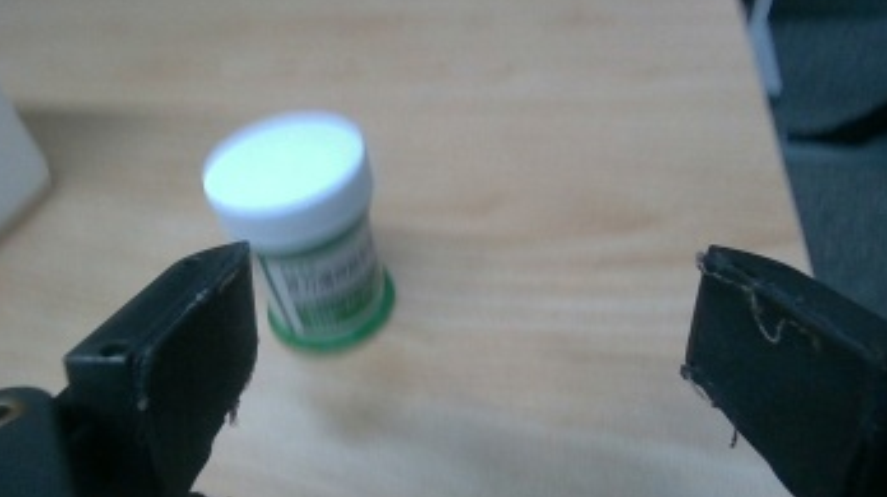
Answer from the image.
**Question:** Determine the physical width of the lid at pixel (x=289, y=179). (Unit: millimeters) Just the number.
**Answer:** 38

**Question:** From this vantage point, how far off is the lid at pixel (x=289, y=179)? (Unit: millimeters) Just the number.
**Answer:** 131

